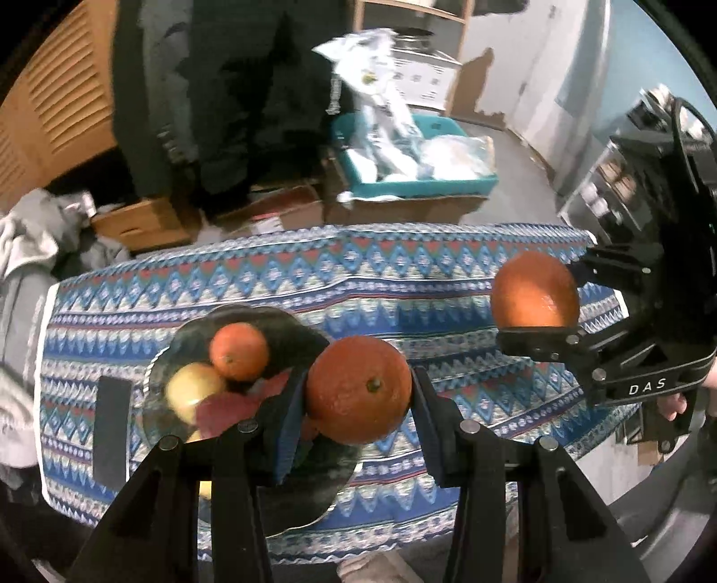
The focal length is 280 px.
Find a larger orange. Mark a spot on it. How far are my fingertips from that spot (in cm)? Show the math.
Where the fingertips would meet: pixel (356, 374), depth ≈ 13.1 cm
Larger orange: pixel (359, 379), depth ≈ 9.2 cm
Forward = object depth − fingertip depth = 9.2 − 13.1 = -3.9 cm
Right of the fingertips ≈ 0.1 cm
Down from the fingertips ≈ -0.8 cm
Straight-line distance = √(forward² + right² + down²) = √((-3.9)² + 0.1² + (-0.8)²) = 4.0 cm
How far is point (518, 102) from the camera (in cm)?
121.6
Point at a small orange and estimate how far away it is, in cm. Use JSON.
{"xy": [237, 349], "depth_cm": 25.1}
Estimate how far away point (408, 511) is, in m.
0.212
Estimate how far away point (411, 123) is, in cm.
55.7
